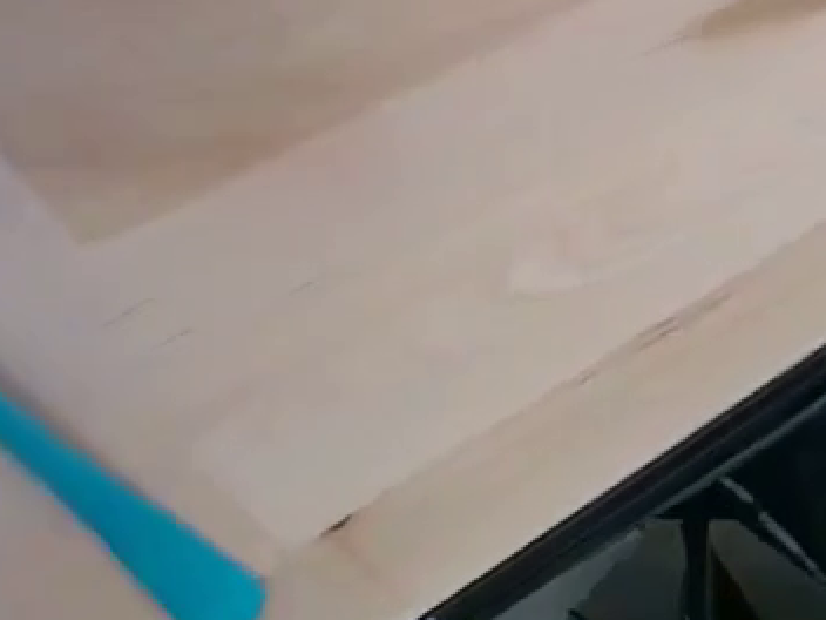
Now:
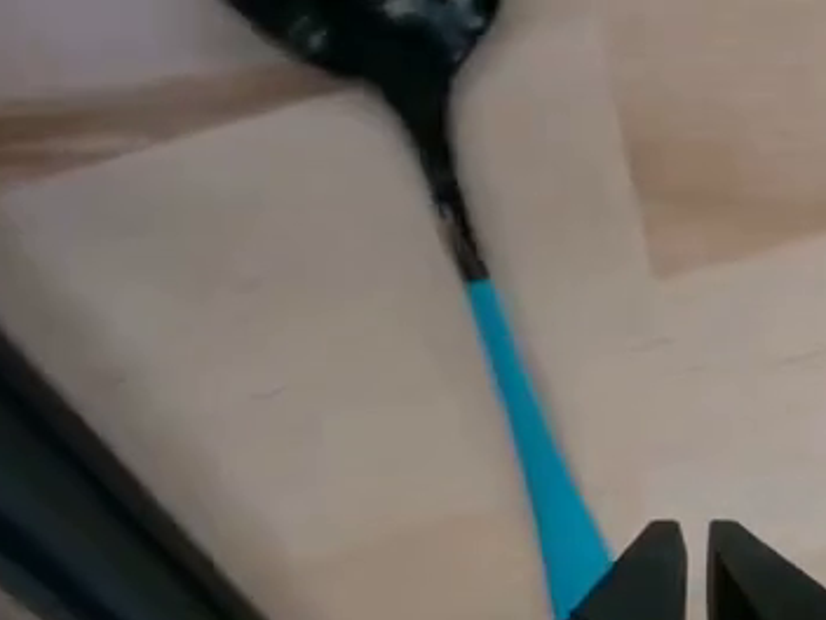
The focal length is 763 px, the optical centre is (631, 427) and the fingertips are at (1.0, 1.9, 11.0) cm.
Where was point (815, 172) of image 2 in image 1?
[204, 114]
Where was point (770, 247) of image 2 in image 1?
[197, 194]
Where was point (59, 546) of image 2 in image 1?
out of view
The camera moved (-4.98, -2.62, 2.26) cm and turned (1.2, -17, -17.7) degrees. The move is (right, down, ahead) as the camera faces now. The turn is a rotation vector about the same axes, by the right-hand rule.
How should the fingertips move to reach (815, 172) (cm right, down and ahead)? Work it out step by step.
Same point in image 1: (204, 114)
Lens distortion: small
Without the rotation = (204, 114) rotated by (-1.2, 17, 17.7) degrees = (562, 89)
Parallax in x = 562 - 815 = -253 px
Pixels from centre = 562 - 631 = -69 px
Depth = (focal length * move right - pixels from centre * move ahead) / parallax = (763 * (-4.98) - (-69) * 2.26) / (-253) = (-3799.74 - (-155.94)) / (-253) = -3643.8 / (-253) = 14.4 cm
Right of the camera = (x - centre x) * depth / focal length = (815 - 631) * 14.4 / 763 = 3.5 cm
Down from the camera = (y - centre y) * depth / focal length = (172 - 427) * 14.4 / 763 = -4.8 cm
Offset = (right, down, depth) - fingertips = (3.5, -4.8, 14.4) - (1.0, 1.9, 11.0) = (2.5, -6.7, 3.4) cm
Would closing now pinch that exact spot? no
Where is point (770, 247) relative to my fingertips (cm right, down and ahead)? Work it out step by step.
Same point in image 1: (197, 194)
Lens distortion: small
Without the rotation = (197, 194) rotated by (-1.2, 17, 17.7) degrees = (535, 157)
Parallax in x = 535 - 770 = -235 px
Pixels from centre = 535 - 631 = -96 px
Depth = (focal length * move right - pixels from centre * move ahead) / parallax = (763 * (-4.98) - (-96) * 2.26) / (-235) = (-3799.74 - (-216.96)) / (-235) = -3582.78 / (-235) = 15.2 cm
Right of the camera = (x - centre x) * depth / focal length = (770 - 631) * 15.2 / 763 = 2.8 cm
Down from the camera = (y - centre y) * depth / focal length = (247 - 427) * 15.2 / 763 = -3.6 cm
Offset = (right, down, depth) - fingertips = (2.8, -3.6, 15.2) - (1.0, 1.9, 11.0) = (1.8, -5.5, 4.2) cm
Would closing now pinch that exact spot? no
